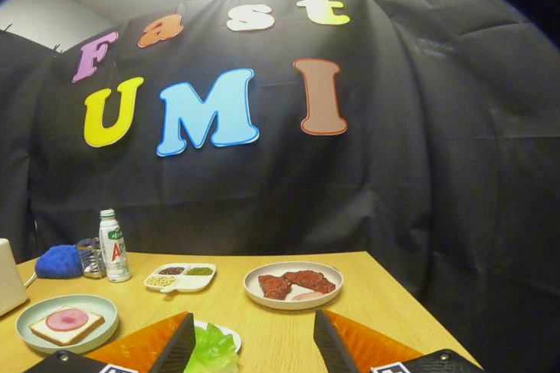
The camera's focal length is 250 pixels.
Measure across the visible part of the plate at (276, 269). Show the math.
True size ~ 20.4 cm
Edges: (243, 285), (342, 285)
Apparent size = 342 - 243 = 99 px
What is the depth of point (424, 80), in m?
0.558
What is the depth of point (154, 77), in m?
0.730
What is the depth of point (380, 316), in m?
0.370
